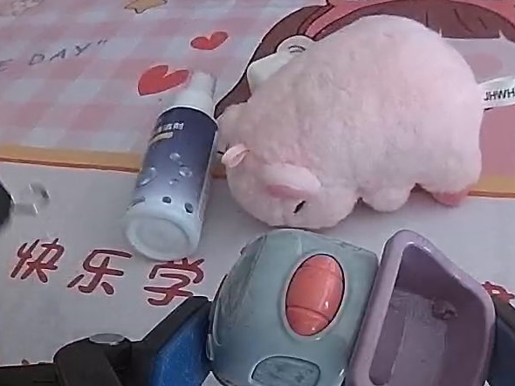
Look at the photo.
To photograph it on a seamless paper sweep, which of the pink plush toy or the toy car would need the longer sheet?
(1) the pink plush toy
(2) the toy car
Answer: (1) the pink plush toy
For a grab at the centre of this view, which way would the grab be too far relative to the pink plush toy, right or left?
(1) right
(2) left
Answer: (2) left
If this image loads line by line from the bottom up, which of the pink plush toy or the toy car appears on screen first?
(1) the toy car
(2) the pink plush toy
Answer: (1) the toy car
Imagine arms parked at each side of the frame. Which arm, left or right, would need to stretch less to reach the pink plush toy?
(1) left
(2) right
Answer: (2) right
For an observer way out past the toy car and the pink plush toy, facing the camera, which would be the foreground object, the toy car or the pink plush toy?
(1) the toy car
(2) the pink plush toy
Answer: (2) the pink plush toy
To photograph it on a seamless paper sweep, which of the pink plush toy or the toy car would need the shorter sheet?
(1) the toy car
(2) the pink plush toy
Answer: (1) the toy car
